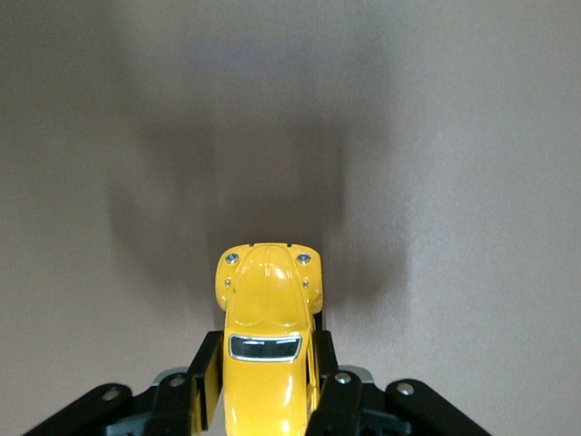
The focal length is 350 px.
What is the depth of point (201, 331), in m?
0.173
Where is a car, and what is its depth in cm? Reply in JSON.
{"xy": [266, 345], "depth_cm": 12.4}
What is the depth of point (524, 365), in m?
0.158
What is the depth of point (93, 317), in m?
0.177
